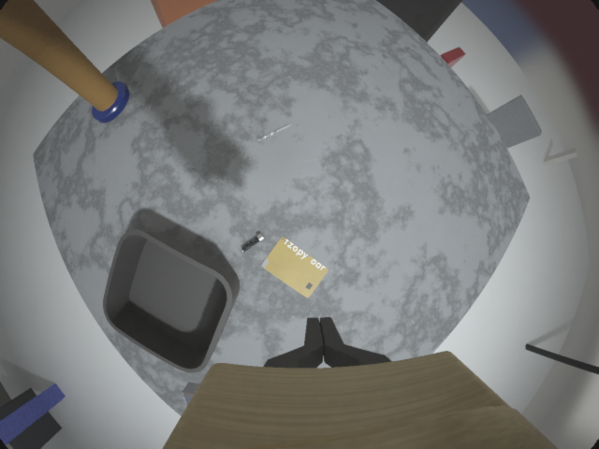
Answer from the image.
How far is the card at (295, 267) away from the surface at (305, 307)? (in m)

Approx. 0.064 m.

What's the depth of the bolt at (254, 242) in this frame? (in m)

Approx. 0.319 m.

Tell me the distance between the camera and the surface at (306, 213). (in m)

Approx. 0.339 m.

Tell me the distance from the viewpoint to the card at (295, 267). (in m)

Approx. 0.331 m.

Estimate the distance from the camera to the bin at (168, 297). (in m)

Approx. 0.302 m.

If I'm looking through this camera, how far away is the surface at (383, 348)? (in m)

Approx. 0.341 m.

